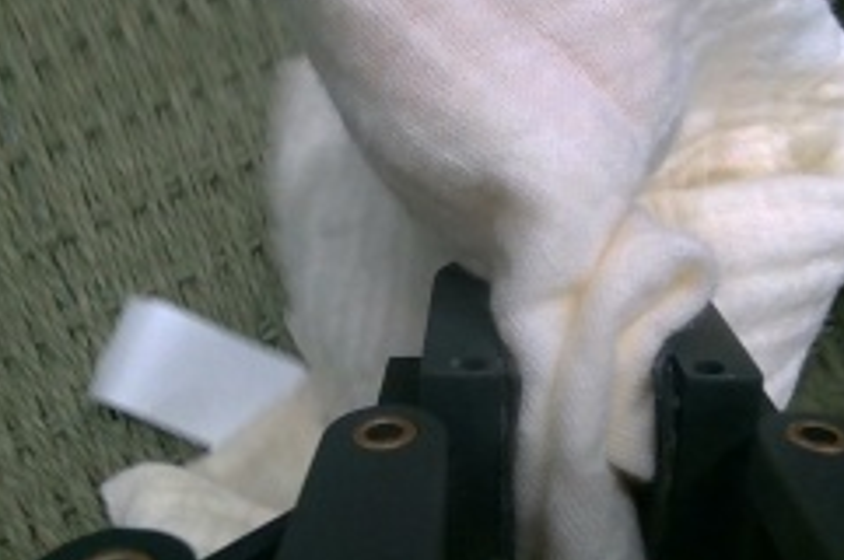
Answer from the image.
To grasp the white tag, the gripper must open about 3.1 cm.
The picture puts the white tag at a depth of 20.4 cm.
